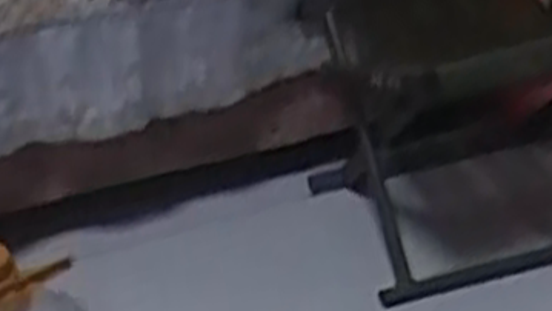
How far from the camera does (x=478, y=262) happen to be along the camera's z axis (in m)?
1.425

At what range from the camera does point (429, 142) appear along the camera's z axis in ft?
5.382

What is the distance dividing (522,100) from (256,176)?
36.9 centimetres

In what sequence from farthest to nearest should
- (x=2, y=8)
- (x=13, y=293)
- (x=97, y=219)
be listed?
(x=97, y=219), (x=2, y=8), (x=13, y=293)

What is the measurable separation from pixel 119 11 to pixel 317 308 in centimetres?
53.1

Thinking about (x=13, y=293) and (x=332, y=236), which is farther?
(x=332, y=236)

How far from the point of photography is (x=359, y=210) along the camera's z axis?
5.384ft

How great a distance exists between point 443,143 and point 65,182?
517mm

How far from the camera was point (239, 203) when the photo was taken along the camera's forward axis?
1590 mm

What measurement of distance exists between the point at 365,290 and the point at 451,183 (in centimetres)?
21.0

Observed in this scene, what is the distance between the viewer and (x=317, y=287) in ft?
5.481

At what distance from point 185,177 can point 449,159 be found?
369 millimetres

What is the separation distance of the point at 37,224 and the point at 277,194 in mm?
314

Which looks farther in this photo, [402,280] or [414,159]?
[414,159]

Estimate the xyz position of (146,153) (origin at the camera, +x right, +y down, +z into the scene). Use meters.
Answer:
(-0.153, -0.003, 1.455)

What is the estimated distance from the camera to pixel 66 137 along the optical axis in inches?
53.80

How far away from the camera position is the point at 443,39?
140.7 centimetres

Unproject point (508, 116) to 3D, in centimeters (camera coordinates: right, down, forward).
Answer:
(31.2, -5.3, 163.8)

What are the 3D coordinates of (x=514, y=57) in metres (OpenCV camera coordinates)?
(0.243, -0.100, 1.245)

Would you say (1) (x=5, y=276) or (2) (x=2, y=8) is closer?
(1) (x=5, y=276)

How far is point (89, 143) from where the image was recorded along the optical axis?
1.394 m

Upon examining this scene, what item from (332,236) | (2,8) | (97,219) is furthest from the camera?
(332,236)

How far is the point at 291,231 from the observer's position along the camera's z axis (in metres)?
1.623
